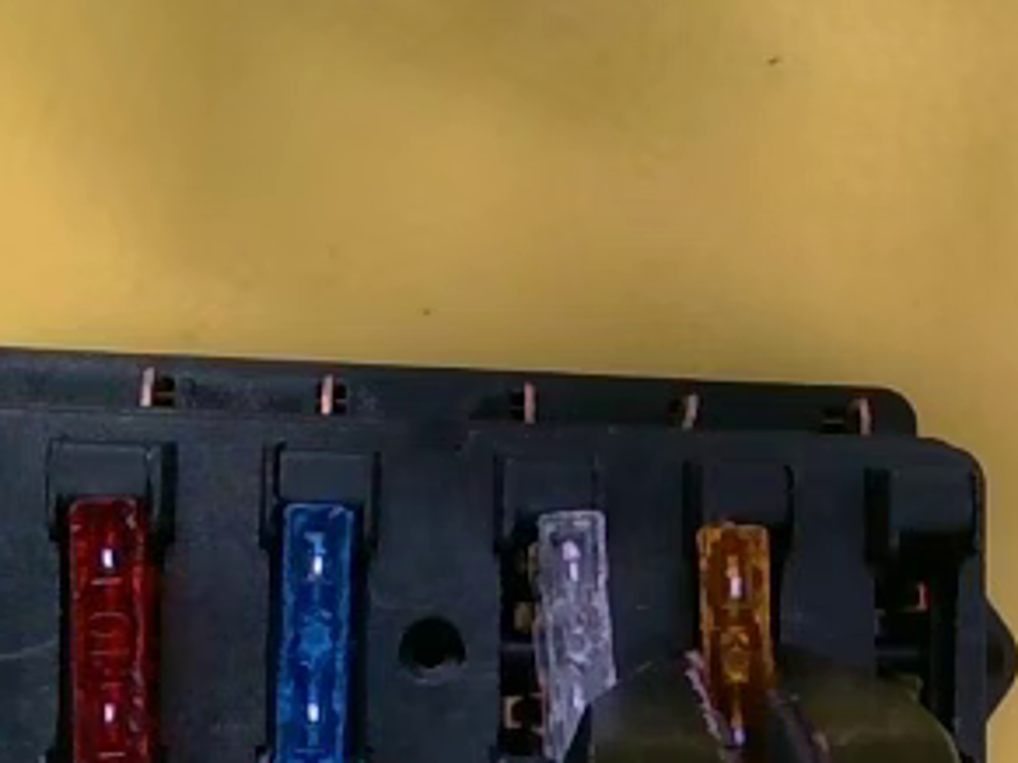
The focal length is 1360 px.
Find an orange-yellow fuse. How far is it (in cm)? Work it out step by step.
Position in the image: (732, 596)
Edges: (731, 522), (741, 732)
Span in pixels = √((741 − 731)² + (732 − 522)²) = 210 px
Real span ≈ 1.6 cm
Distance = focal length × real span ÷ span in pixels = 1360 × 1.6 ÷ 210 = 10.4 cm
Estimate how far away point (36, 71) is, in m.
0.124
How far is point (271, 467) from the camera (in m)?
0.103
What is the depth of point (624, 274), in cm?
13.4
